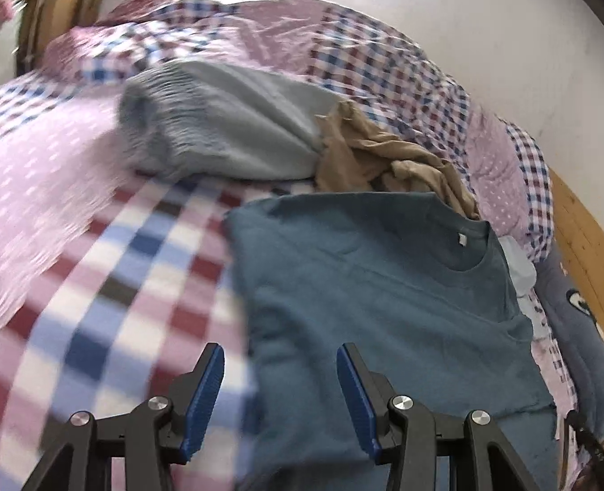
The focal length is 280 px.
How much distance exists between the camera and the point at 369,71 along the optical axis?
0.583 m

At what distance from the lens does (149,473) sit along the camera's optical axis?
0.039m

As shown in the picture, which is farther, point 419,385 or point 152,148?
point 152,148

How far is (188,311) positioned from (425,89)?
85.0cm

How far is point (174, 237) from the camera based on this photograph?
0.636 ft

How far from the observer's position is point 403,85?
639 mm

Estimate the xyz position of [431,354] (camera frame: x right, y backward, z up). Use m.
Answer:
(0.121, -0.217, -0.095)

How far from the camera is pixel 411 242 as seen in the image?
31.2cm

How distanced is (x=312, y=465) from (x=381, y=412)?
0.250 ft

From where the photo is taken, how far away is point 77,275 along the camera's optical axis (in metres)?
0.128

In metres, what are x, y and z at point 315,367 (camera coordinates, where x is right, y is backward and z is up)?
(0.009, -0.150, -0.071)

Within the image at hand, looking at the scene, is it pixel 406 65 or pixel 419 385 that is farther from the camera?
pixel 406 65

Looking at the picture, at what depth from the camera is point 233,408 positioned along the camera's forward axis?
12.0 centimetres

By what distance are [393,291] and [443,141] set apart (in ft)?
2.195

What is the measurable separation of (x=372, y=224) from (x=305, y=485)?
0.865 feet

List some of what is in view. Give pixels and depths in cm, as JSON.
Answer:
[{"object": "bed", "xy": [104, 283], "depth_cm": 13.6}]

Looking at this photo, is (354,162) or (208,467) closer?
(208,467)

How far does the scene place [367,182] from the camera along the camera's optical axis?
0.352 metres
